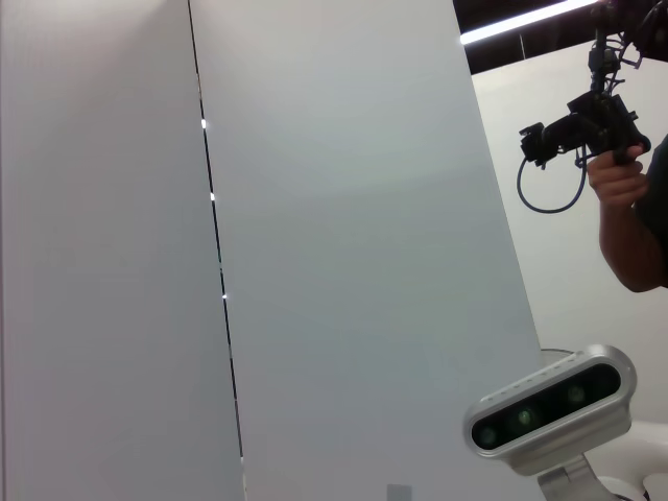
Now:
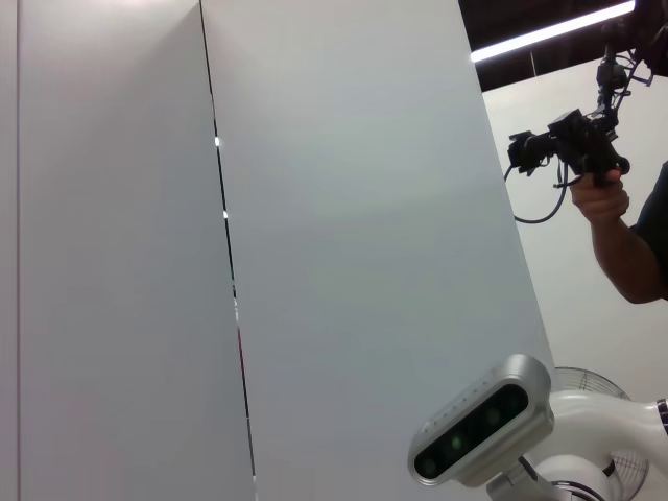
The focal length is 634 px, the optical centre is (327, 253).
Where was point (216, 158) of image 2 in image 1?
[202, 139]
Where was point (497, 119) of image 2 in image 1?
[486, 102]
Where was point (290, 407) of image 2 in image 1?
[279, 391]
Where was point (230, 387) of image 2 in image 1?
[217, 371]
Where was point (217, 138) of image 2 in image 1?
[204, 120]
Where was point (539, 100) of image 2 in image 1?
[528, 83]
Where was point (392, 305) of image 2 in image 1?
[382, 288]
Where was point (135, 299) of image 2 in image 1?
[120, 282]
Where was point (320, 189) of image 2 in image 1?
[309, 171]
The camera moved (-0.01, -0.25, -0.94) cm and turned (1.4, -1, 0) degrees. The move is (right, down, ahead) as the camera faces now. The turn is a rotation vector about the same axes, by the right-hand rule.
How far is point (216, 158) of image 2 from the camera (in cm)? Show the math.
In image 1: (202, 139)
Lens distortion: small
Corrected for the turn = (202, 139) rotated by (-1.4, 1, 0) degrees = (214, 155)
Parallax in y = 155 − 158 = -3 px, too small to triangulate
Depth by eye ≈ 104.3 cm
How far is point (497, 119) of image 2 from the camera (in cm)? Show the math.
In image 1: (486, 102)
Lens distortion: small
Corrected for the turn = (486, 102) rotated by (-1.4, 1, 0) degrees = (497, 118)
Parallax in y = 118 − 119 = -1 px, too small to triangulate
Depth by eye ≈ 311.1 cm
